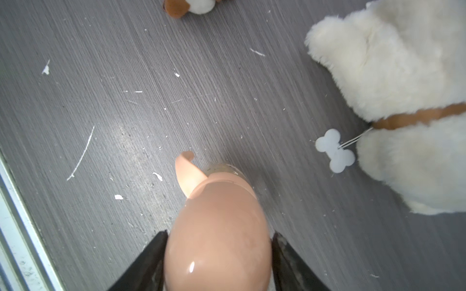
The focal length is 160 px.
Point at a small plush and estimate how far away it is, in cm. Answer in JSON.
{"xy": [173, 10], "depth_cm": 20.4}
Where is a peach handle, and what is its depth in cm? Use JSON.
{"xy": [190, 176], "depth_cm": 13.3}
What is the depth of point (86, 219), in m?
0.223
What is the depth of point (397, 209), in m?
0.231
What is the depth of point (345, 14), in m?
0.233
